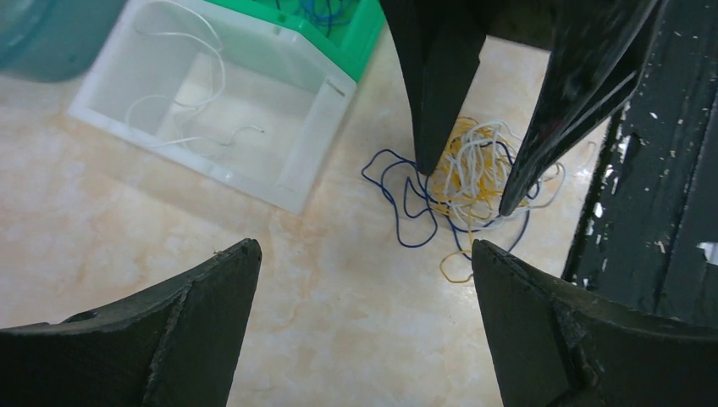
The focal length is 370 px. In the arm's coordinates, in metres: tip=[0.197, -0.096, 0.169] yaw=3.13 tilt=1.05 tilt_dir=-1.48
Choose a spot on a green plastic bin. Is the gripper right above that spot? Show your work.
Green plastic bin: at (345, 41)
Going straight down, the gripper lands at: (398, 260)
Gap right in the image ≈ -0.037 m
Gap up in the image ≈ 0.173 m
Image right, in the arm's axes = (cos(yaw), sin(yaw)) = (cos(3.13), sin(3.13)) = (-1.000, 0.012)
Image up, in the arm's axes = (-sin(yaw), cos(yaw)) = (-0.012, -1.000)
Move = gap right × image right + gap up × image up = -0.037 × (-1.000, 0.012) + 0.173 × (-0.012, -1.000) = (0.035, -0.173) m
Target = tip + move = (0.197, -0.096) + (0.035, -0.173) = (0.232, -0.269) m
Distance to move = √(0.035² + (-0.173)²) = 0.177 m
Lined up (within 0.02 m)? 0.177 ≥ 0.02, so no
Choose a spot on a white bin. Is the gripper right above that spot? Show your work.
White bin: at (288, 93)
Going straight down, the gripper lands at: (398, 260)
Gap right in the image ≈ -0.100 m
Gap up in the image ≈ 0.152 m
Image right, in the arm's axes = (cos(yaw), sin(yaw)) = (cos(3.13), sin(3.13)) = (-1.000, 0.012)
Image up, in the arm's axes = (-sin(yaw), cos(yaw)) = (-0.012, -1.000)
Move = gap right × image right + gap up × image up = -0.100 × (-1.000, 0.012) + 0.152 × (-0.012, -1.000) = (0.098, -0.153) m
Target = tip + move = (0.197, -0.096) + (0.098, -0.153) = (0.295, -0.249) m
Distance to move = √(0.098² + (-0.153)²) = 0.182 m
Lined up (within 0.02 m)? 0.182 ≥ 0.02, so no
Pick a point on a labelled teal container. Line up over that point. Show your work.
Labelled teal container: at (53, 30)
Going straight down, the gripper lands at: (398, 260)
Gap right in the image ≈ -0.276 m
Gap up in the image ≈ 0.186 m
Image right, in the arm's axes = (cos(yaw), sin(yaw)) = (cos(3.13), sin(3.13)) = (-1.000, 0.012)
Image up, in the arm's axes = (-sin(yaw), cos(yaw)) = (-0.012, -1.000)
Move = gap right × image right + gap up × image up = -0.276 × (-1.000, 0.012) + 0.186 × (-0.012, -1.000) = (0.274, -0.189) m
Target = tip + move = (0.197, -0.096) + (0.274, -0.189) = (0.471, -0.285) m
Distance to move = √(0.274² + (-0.189)²) = 0.333 m
Lined up before the move (within 0.02 m)? 0.333 ≥ 0.02, so no
